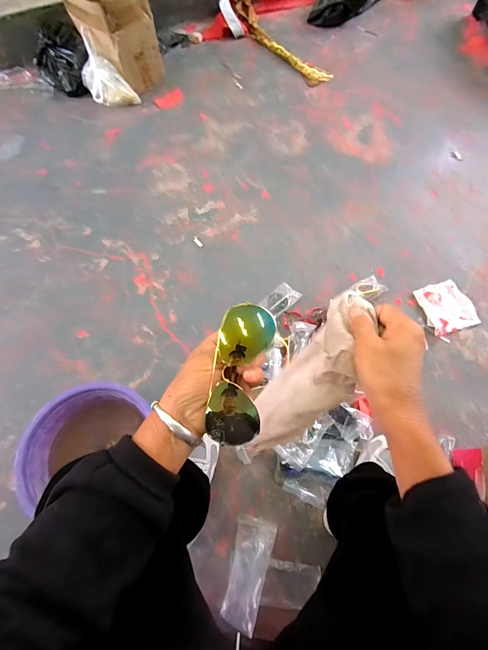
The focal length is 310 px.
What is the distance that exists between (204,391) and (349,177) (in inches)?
42.60

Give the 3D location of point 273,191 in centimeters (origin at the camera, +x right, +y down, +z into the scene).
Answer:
(10.1, -45.8, 105.9)

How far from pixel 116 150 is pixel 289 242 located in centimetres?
77.3

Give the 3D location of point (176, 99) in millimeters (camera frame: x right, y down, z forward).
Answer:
(-279, -934, 1279)

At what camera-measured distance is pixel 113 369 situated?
81.3 centimetres

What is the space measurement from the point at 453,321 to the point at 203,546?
0.857 m

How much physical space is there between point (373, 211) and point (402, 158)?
0.961ft

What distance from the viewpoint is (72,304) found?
0.888 m

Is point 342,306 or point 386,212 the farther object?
point 386,212

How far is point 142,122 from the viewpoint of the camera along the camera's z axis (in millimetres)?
1232

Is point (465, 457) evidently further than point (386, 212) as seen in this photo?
No

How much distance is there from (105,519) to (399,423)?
10.05 inches

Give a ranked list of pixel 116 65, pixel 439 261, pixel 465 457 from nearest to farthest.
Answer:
pixel 465 457, pixel 439 261, pixel 116 65

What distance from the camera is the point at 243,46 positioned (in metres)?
1.447

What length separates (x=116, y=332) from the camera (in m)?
0.850

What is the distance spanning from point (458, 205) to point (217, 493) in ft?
3.619

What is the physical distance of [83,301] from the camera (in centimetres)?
89.6

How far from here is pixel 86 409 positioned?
2.400 feet

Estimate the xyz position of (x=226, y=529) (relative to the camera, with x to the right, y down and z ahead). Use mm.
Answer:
(-39, 449, 677)

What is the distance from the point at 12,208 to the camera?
1078mm

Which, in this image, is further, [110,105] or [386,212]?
[110,105]

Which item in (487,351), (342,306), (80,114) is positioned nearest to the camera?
(342,306)

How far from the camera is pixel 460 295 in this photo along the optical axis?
2.887ft
